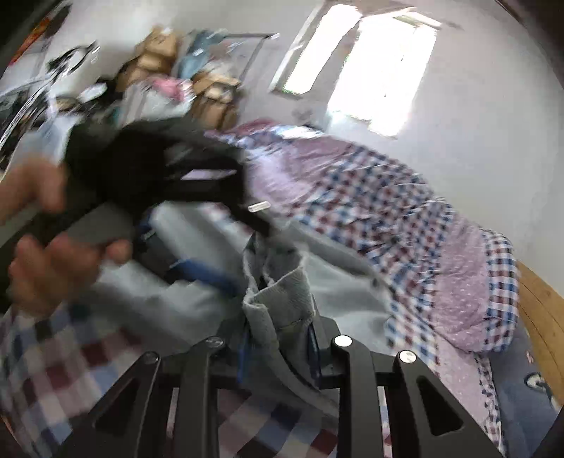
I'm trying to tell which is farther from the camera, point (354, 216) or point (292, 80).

point (292, 80)

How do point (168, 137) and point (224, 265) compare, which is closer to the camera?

point (168, 137)

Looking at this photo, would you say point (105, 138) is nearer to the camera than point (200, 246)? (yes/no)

Yes.

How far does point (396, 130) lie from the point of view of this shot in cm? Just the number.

105.6

